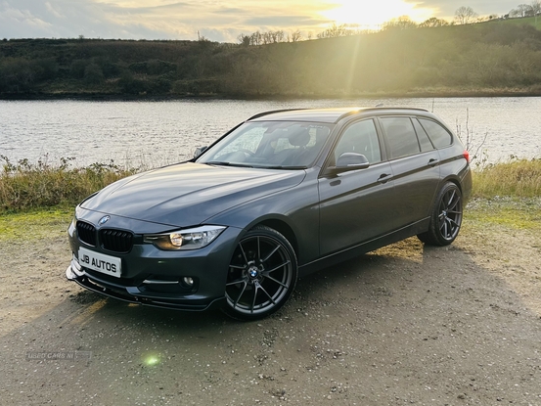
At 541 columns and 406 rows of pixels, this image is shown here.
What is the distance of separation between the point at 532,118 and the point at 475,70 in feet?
117

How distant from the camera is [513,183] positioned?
1070 centimetres

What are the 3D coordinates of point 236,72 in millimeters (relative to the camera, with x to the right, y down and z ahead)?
(-4628, -17569, 66500)

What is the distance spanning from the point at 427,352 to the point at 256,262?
4.66 ft

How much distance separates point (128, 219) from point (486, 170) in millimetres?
11197

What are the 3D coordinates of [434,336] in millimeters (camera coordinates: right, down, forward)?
(1261, 1021, 3804)

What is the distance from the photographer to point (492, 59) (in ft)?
224

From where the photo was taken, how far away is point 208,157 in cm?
531

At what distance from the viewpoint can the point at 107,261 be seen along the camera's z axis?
12.1ft

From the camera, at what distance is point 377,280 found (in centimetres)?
503

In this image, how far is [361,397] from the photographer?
2.97m

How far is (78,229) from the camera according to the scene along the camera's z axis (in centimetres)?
403

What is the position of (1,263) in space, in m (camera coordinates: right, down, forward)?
(-3.12, 0.70, 5.67)

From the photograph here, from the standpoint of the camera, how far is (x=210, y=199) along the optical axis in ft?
12.5

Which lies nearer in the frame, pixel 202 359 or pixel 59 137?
pixel 202 359

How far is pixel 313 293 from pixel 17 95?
86434mm

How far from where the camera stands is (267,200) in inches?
155

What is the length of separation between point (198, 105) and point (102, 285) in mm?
52759

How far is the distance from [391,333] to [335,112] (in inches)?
95.3

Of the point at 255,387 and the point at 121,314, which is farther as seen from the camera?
the point at 121,314

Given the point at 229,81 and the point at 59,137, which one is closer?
the point at 59,137

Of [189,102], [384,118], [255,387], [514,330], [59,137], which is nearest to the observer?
[255,387]

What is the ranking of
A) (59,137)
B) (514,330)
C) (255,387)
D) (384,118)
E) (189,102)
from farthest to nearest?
1. (189,102)
2. (59,137)
3. (384,118)
4. (514,330)
5. (255,387)
